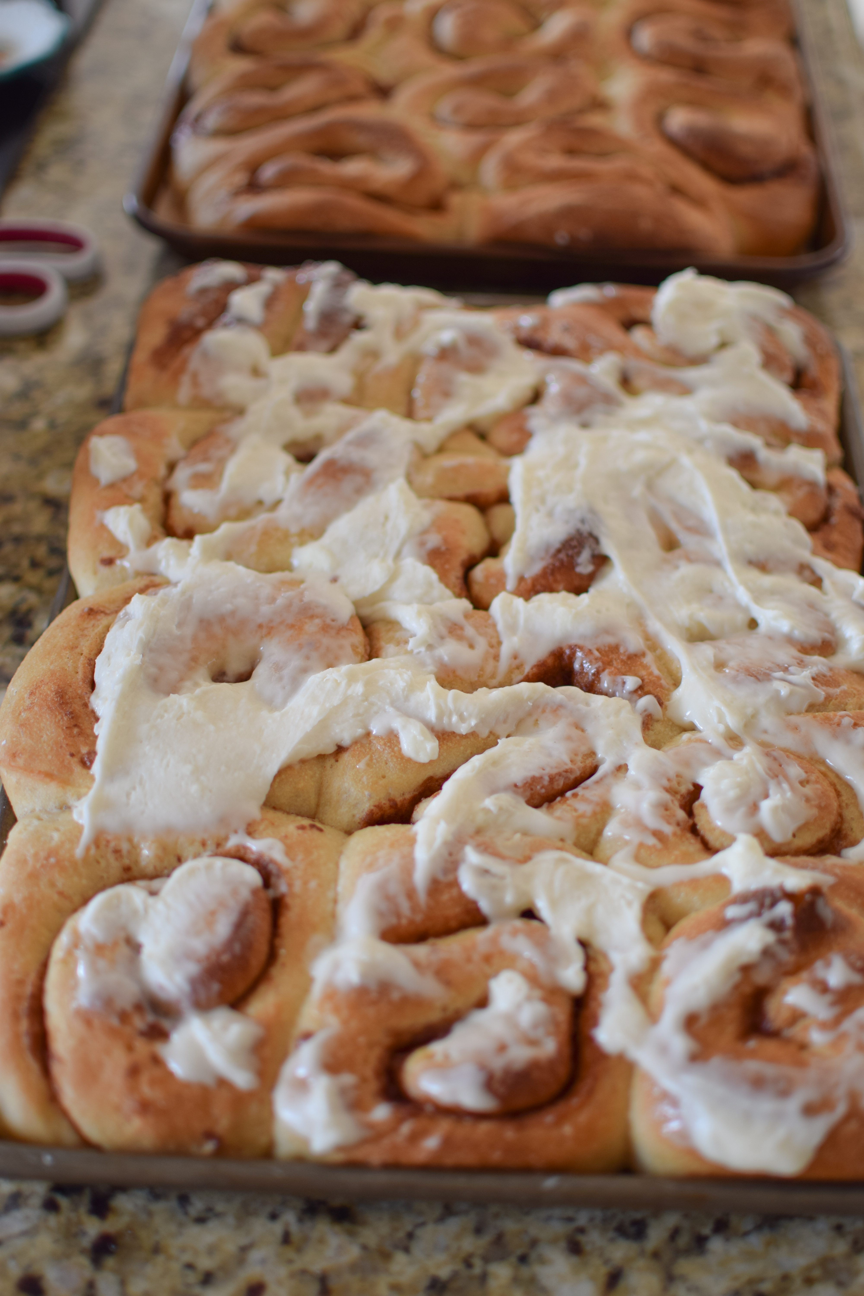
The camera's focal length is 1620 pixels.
Estimate the physical length of the frosted cinnamon roll at [462, 1063] from the picture.
9.0 cm.
How long do you think the unfrosted cinnamon roll at [308, 170] is?
11.1 cm.
Please identify which of the frosted cinnamon roll at [462, 1063] and the unfrosted cinnamon roll at [308, 170] is nearest the camera.
The frosted cinnamon roll.
